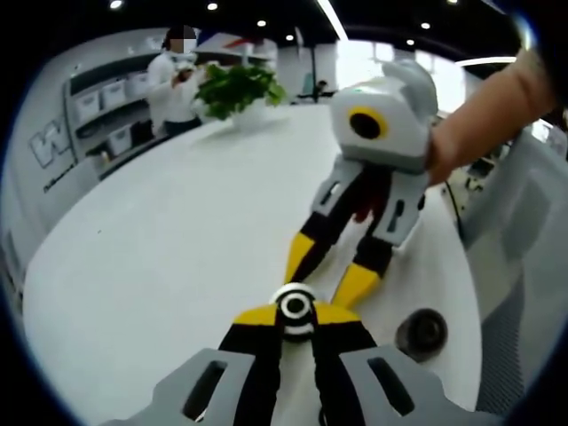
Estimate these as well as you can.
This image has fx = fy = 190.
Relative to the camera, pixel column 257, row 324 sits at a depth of 0.082m.
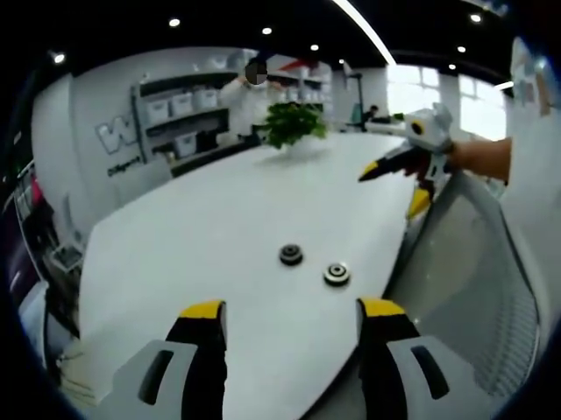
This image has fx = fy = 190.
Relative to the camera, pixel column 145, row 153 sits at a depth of 1.645m.
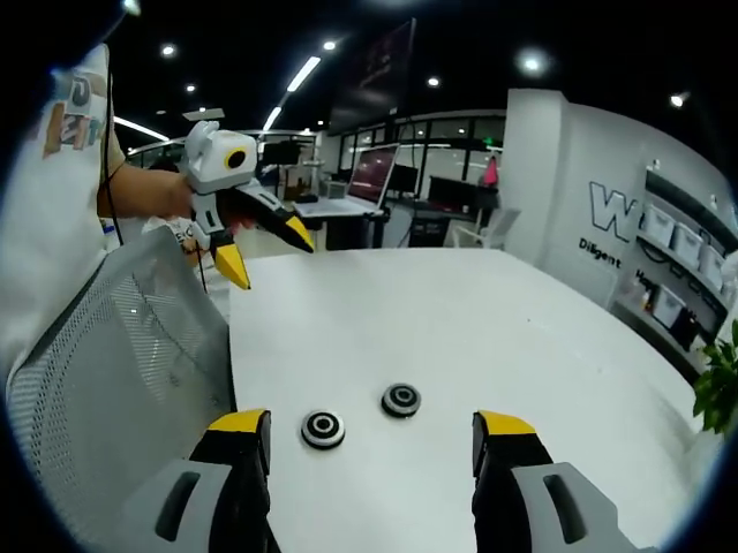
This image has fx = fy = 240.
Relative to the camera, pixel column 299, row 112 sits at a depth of 3.526m.
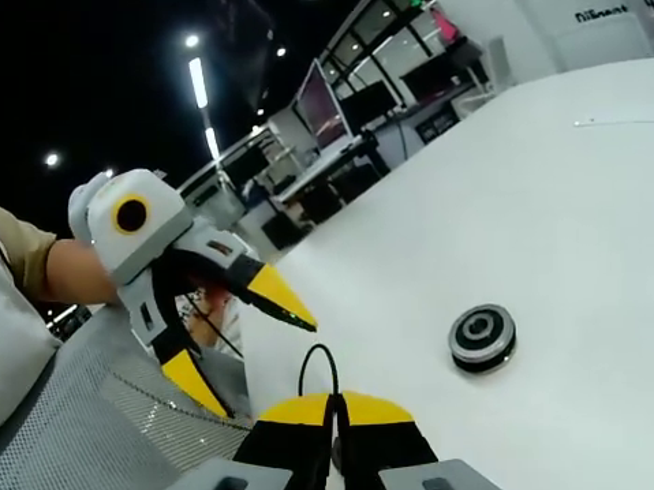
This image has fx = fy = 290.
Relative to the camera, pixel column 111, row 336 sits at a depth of 0.242m.
